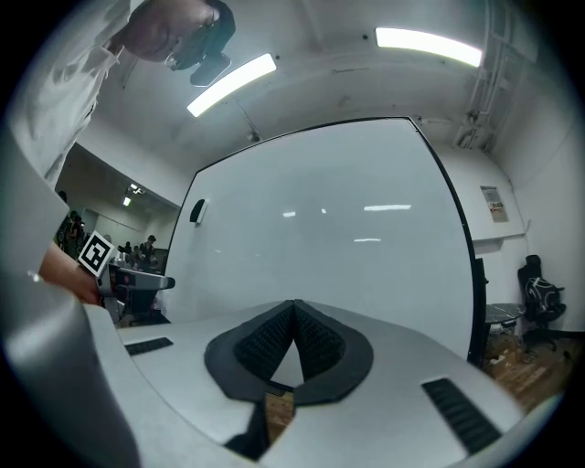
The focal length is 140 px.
How far apart, point to point, are the whole board at (338, 228) and point (355, 117)? Answer: 2.397 m
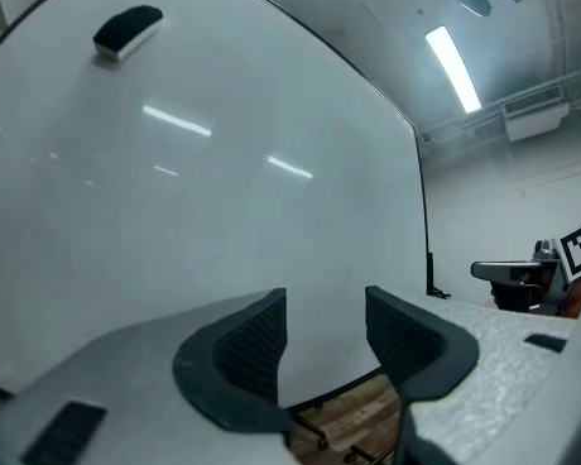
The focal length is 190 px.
How far apart, point to point, are point (356, 115) and the board at (171, 205)? Answer: 0.529 m
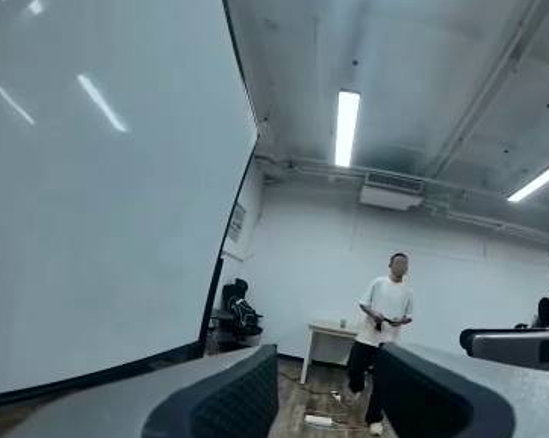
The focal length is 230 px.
How far apart, point to point, are point (489, 322) and the person at (381, 320)? Answer: 3.327 m
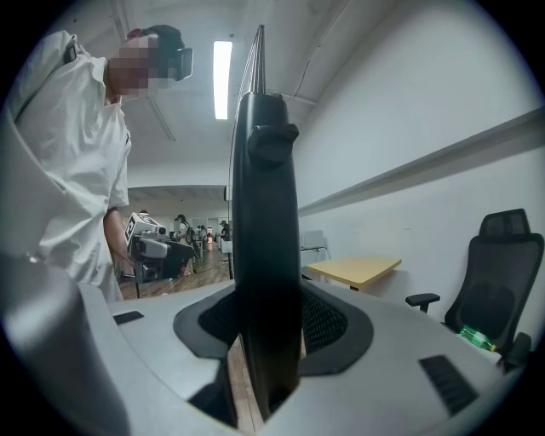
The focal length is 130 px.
How far apart, point to point, are point (306, 213) and point (340, 148)? Answer: 1.384 m
